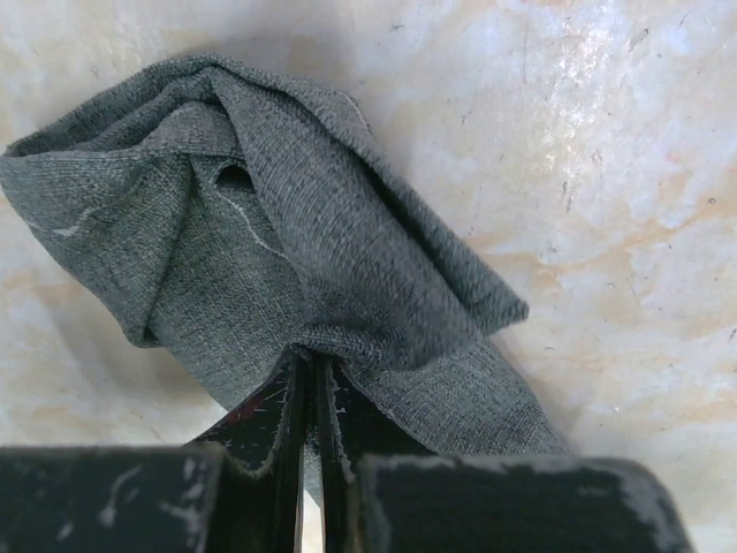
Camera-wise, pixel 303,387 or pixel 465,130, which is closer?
pixel 303,387

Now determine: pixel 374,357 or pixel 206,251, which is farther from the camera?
pixel 206,251

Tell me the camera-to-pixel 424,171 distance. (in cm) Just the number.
14.1

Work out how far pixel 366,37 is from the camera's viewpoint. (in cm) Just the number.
12.4

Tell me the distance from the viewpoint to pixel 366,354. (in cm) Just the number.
13.5

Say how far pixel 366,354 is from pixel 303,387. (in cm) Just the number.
3.3

